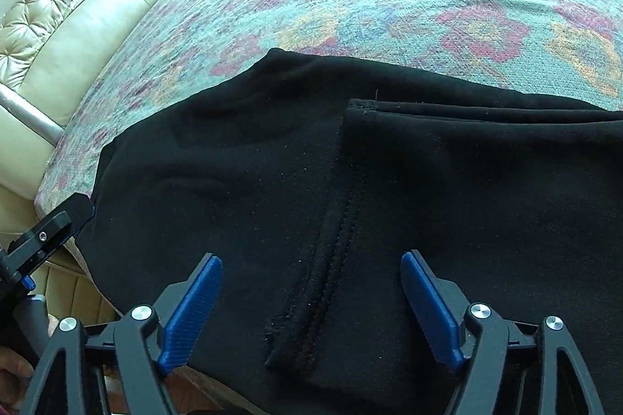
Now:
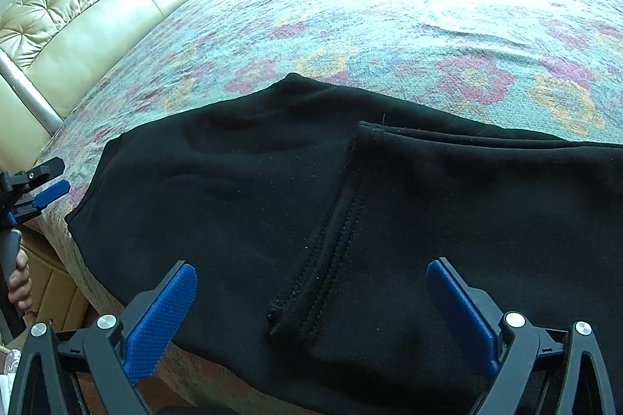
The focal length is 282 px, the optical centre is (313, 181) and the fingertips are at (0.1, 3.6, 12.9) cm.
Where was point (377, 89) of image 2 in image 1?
[371, 54]
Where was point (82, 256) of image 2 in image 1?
[91, 273]
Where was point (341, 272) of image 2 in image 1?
[339, 287]
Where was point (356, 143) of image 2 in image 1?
[345, 128]
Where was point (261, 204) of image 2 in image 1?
[252, 206]
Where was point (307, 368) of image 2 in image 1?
[310, 390]
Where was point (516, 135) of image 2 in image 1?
[538, 104]
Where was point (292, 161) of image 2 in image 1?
[281, 153]
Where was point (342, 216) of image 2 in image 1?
[337, 217]
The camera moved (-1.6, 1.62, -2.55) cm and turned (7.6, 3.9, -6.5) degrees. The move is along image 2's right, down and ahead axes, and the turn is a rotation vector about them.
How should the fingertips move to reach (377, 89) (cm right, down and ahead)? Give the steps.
Same point in image 1: (371, 54)
Lens distortion: too large to triangulate
Depth by eye ≈ 23.2 cm
Right of the camera ≈ 5.6 cm
Down from the camera ≈ -8.1 cm
From the fingertips = (right, down, depth) - fingertips = (5.6, -8.1, 23.2) - (0.1, 3.6, 12.9) = (5.5, -11.7, 10.3) cm
Between the fingers? no
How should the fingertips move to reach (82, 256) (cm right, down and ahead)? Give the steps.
Same point in image 1: (91, 273)
Lens distortion: too large to triangulate
Depth by eye ≈ 21.3 cm
Right of the camera ≈ -24.0 cm
Down from the camera ≈ 7.8 cm
From the fingertips = (right, down, depth) - fingertips = (-24.0, 7.8, 21.3) - (0.1, 3.6, 12.9) = (-24.1, 4.2, 8.4) cm
Between the fingers? no
